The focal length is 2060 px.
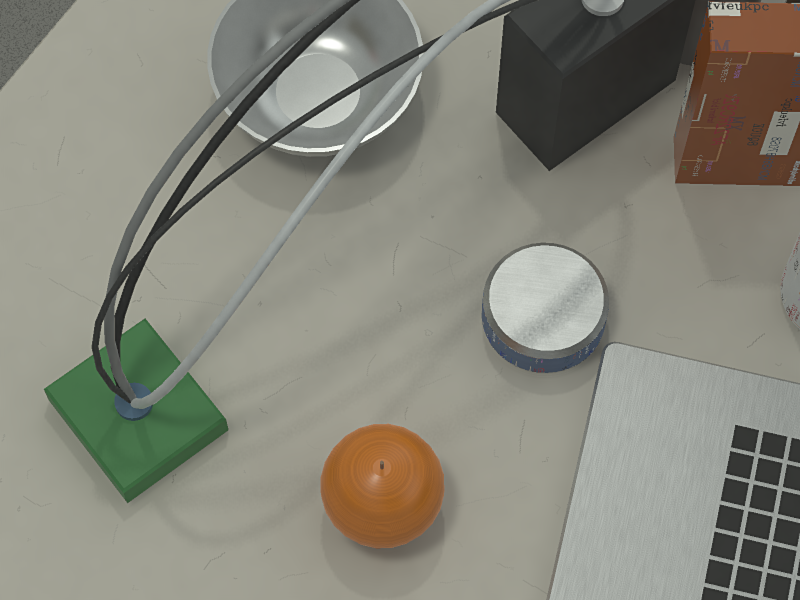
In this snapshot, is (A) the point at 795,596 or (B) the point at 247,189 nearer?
(A) the point at 795,596

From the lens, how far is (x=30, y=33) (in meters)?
2.449

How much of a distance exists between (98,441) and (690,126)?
1.459 feet

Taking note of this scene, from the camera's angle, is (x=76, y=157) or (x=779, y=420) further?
(x=76, y=157)

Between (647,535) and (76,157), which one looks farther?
(76,157)

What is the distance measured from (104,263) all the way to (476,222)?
0.856 ft

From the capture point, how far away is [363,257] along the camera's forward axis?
143.3 cm

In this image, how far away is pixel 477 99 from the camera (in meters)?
1.482

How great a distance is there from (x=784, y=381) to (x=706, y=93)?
0.668ft

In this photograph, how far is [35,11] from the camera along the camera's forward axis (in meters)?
2.461

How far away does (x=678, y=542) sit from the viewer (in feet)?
4.393

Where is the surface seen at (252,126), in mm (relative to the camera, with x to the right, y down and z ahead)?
(-103, -122, 1445)

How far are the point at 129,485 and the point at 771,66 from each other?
49.2 centimetres

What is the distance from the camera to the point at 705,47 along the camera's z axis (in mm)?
1310

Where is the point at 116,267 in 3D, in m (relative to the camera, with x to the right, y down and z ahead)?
(-0.171, -0.020, 1.240)

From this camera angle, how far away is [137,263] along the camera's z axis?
1236mm

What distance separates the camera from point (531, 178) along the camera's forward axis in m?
1.457
